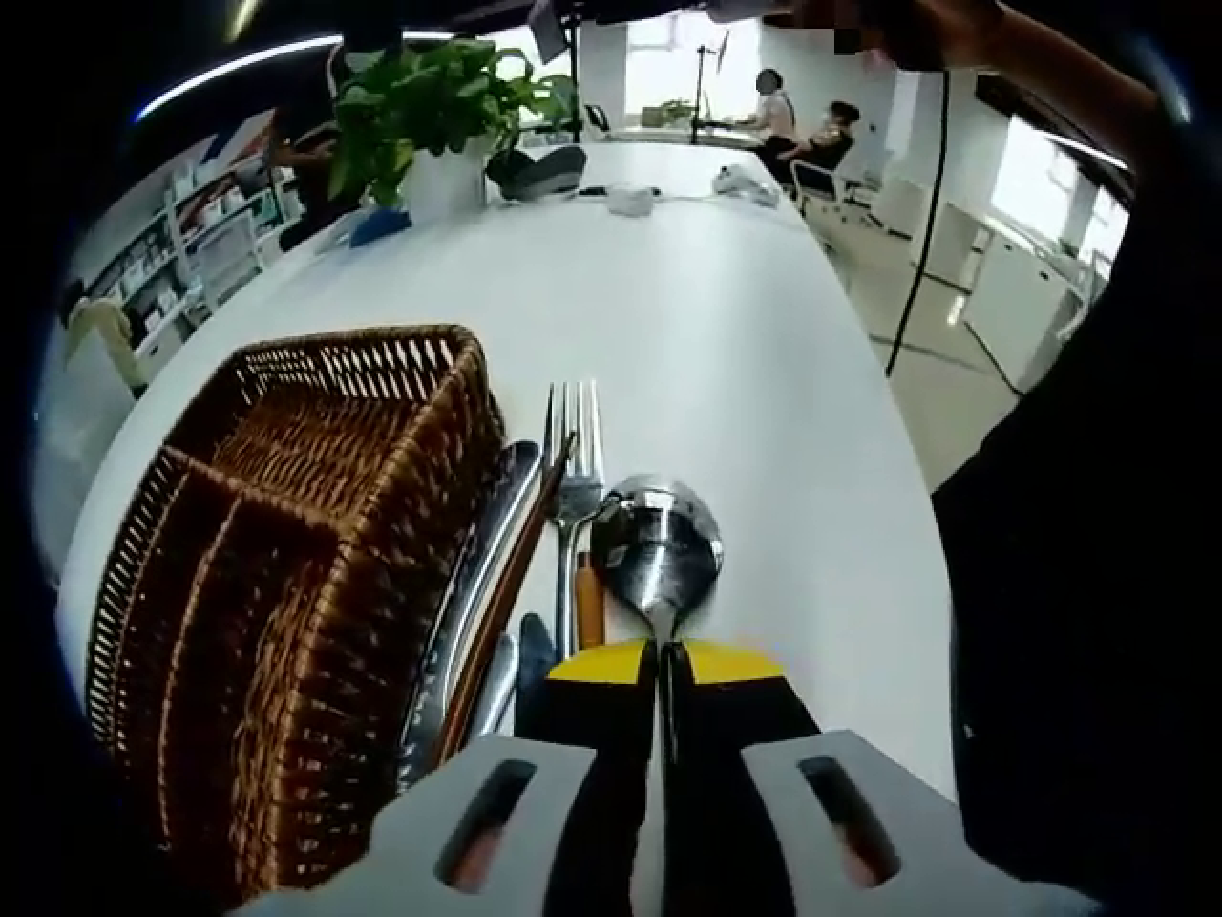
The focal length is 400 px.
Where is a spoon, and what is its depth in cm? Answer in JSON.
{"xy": [655, 545], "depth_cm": 13.3}
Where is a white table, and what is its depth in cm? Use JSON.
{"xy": [764, 363], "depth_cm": 22.1}
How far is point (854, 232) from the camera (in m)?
2.850
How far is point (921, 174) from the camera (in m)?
2.212
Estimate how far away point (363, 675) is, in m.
0.083
